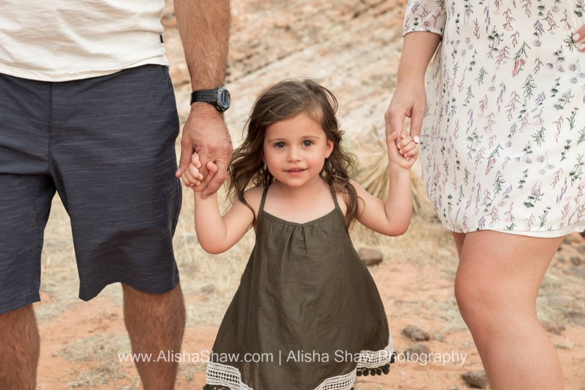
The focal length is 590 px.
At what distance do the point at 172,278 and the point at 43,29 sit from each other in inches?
37.0

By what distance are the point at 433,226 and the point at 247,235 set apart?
67.1 inches

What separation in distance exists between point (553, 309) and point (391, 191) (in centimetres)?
235

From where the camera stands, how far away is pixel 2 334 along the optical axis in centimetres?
195

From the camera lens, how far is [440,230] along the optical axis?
531 cm

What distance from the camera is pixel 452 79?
6.10 ft

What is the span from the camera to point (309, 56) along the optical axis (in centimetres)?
966

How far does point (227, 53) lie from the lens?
6.96 ft

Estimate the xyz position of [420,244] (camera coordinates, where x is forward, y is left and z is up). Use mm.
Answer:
(5012, -1080, -416)

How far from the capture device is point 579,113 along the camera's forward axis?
1570 mm

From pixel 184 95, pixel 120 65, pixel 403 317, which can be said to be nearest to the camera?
pixel 120 65

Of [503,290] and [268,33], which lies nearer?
[503,290]

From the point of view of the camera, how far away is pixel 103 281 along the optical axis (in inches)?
82.3

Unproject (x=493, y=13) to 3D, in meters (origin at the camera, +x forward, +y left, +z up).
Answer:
(1.71, -0.58, 0.52)

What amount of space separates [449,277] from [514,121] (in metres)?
2.93

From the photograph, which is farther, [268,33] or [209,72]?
[268,33]

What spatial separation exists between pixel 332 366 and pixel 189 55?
1.17 metres

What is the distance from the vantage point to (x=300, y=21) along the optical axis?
10320 millimetres

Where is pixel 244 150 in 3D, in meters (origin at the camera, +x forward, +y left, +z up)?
(2.18, 0.18, 0.16)

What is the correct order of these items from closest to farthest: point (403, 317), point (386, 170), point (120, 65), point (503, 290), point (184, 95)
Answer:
point (503, 290), point (120, 65), point (403, 317), point (386, 170), point (184, 95)

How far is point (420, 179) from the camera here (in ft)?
17.9

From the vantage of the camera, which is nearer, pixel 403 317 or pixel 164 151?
pixel 164 151

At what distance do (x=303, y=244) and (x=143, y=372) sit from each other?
2.69 feet
